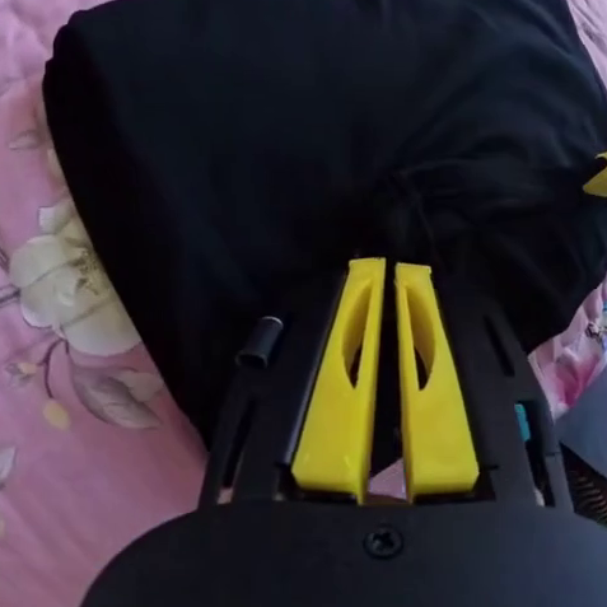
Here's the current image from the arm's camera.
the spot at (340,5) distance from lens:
20.1 centimetres
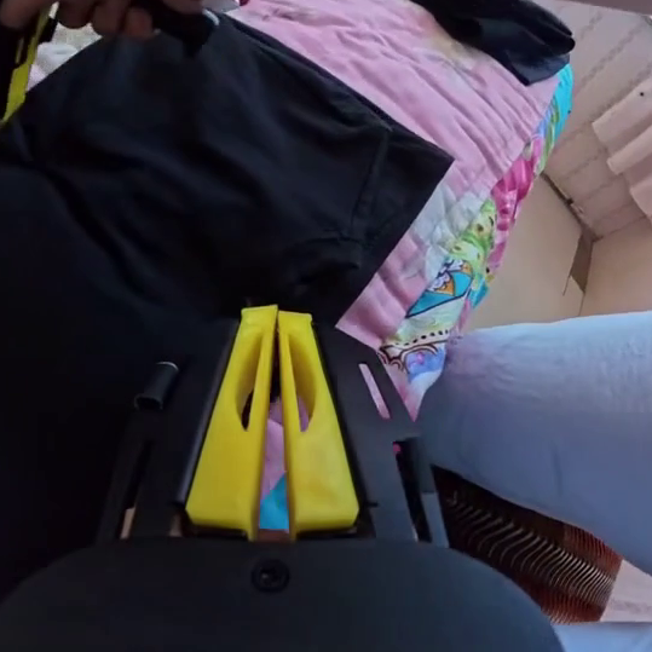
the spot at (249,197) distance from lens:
21.2 centimetres
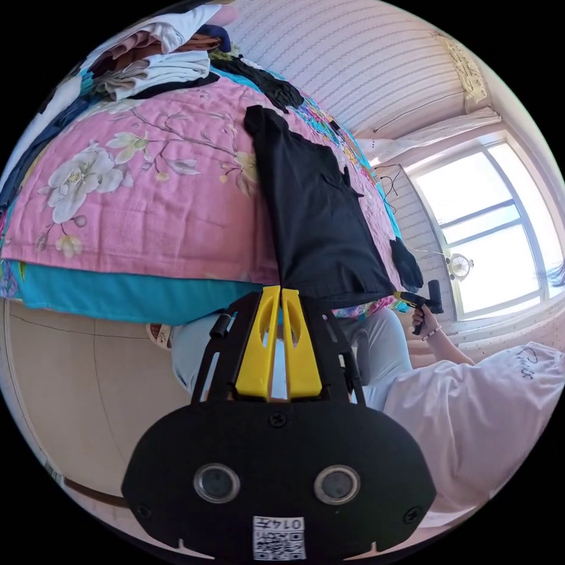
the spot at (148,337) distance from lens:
52.0 centimetres
